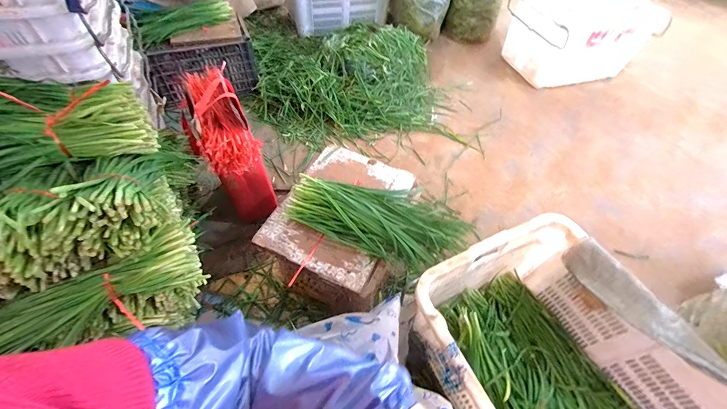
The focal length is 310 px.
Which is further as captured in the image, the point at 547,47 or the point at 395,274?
the point at 547,47

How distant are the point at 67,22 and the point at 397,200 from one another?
84.4cm

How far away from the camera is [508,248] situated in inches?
31.26

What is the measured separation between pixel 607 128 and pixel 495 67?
630mm

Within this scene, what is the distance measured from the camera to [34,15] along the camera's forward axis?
0.625m

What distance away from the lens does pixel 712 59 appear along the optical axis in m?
1.723

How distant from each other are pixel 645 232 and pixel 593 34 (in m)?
0.914

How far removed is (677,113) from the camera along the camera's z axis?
1.526 m

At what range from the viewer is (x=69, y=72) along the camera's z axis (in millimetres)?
721

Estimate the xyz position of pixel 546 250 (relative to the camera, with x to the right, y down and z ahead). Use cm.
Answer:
(49.8, 12.5, 84.6)

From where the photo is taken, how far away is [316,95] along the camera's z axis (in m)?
1.387

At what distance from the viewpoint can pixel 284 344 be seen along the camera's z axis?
0.326 meters

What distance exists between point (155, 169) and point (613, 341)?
109.4 centimetres

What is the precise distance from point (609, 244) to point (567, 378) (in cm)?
63.9

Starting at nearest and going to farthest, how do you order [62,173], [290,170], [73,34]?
[62,173] < [73,34] < [290,170]

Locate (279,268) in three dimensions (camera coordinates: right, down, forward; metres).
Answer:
(-0.269, 0.206, 1.004)

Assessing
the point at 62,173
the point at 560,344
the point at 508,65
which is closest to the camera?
the point at 62,173

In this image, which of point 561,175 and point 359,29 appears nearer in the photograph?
point 561,175

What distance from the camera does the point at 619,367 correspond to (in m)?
0.767

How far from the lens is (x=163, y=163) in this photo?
0.629 m

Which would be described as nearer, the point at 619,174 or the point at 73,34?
the point at 73,34

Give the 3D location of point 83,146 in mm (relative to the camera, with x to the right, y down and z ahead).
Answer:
(-470, -97, 522)

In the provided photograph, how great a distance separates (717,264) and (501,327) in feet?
2.779
